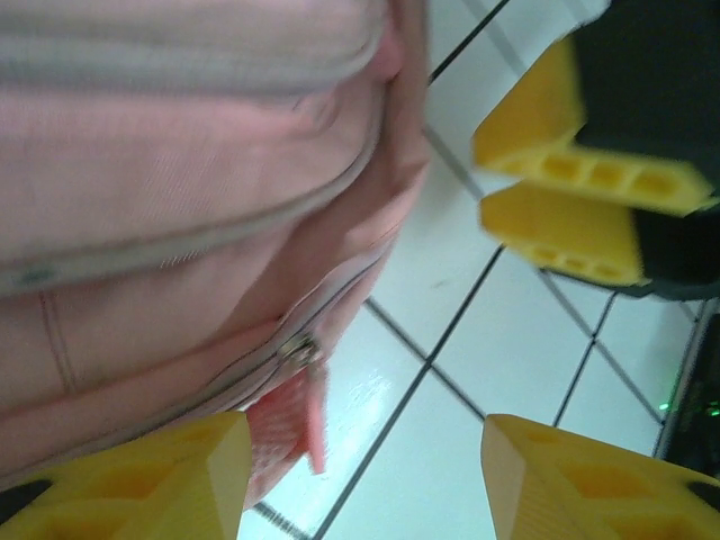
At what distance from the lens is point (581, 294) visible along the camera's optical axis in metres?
0.302

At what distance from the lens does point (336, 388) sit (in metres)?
0.207

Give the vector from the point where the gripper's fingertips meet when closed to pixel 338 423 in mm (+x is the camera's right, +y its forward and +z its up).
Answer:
(-11, 111, -36)

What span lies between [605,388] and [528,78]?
0.819 feet

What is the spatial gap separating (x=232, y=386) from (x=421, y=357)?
0.373 feet

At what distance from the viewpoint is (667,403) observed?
0.337m

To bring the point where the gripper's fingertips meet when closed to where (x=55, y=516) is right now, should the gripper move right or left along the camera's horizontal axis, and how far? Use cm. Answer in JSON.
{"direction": "left", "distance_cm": 4.1}

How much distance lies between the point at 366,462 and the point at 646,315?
258 millimetres

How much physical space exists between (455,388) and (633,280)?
108 millimetres

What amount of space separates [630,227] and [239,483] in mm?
161

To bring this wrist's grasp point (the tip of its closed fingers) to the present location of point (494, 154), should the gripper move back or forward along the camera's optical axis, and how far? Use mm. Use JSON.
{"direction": "forward", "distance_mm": 44}

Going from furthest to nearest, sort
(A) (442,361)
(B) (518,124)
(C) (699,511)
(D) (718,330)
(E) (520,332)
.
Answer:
(D) (718,330) → (E) (520,332) → (A) (442,361) → (B) (518,124) → (C) (699,511)

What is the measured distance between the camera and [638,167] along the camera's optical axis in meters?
0.114

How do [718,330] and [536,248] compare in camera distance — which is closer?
[536,248]

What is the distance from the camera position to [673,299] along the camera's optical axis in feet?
0.551

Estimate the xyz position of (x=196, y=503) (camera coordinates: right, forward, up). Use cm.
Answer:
(-2.4, 6.5, -3.4)

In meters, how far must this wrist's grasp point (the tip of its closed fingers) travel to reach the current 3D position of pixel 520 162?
0.090

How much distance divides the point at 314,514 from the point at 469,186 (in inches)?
7.55

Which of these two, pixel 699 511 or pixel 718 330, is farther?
pixel 718 330

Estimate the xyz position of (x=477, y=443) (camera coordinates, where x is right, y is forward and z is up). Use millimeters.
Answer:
(66, 244, -94)

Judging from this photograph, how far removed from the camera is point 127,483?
0.071 m

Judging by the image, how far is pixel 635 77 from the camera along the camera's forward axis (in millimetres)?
112

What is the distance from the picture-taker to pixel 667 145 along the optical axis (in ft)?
0.342

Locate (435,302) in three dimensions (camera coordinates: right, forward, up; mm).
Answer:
(42, 241, -16)

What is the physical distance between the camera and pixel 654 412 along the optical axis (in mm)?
328

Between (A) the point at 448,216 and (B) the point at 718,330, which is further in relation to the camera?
(B) the point at 718,330

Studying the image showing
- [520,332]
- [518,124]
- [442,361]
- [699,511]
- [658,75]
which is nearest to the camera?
[699,511]
